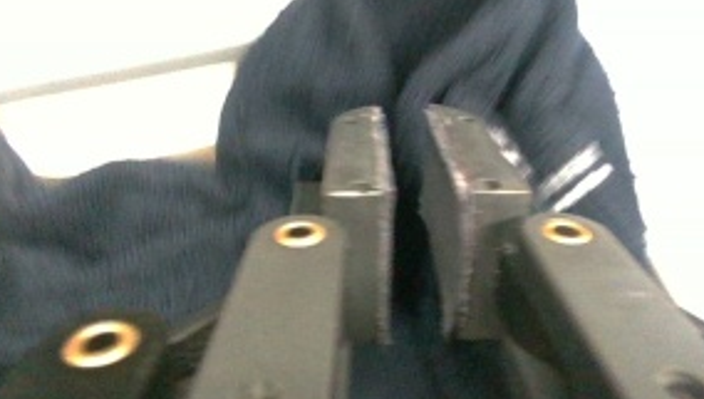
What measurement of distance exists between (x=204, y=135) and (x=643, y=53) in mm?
210

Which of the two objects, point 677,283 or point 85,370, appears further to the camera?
point 677,283

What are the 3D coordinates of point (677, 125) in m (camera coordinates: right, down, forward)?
(0.149, -0.034, 0.237)

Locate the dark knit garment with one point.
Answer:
(432,28)

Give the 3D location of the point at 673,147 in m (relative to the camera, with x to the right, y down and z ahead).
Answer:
(0.143, -0.023, 0.232)

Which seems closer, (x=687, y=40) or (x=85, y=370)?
(x=85, y=370)

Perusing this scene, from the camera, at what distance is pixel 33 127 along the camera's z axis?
0.222 meters

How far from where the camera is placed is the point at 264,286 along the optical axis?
0.229 feet

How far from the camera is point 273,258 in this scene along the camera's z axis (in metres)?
0.075

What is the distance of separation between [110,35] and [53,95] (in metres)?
0.037

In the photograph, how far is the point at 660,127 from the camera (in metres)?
0.236

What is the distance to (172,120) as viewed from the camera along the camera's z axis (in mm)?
226

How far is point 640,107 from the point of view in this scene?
24.0 centimetres

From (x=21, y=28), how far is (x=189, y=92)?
3.35 inches

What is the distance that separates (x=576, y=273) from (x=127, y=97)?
0.209 m

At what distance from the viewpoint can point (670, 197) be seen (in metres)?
0.221

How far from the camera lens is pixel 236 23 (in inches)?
9.83
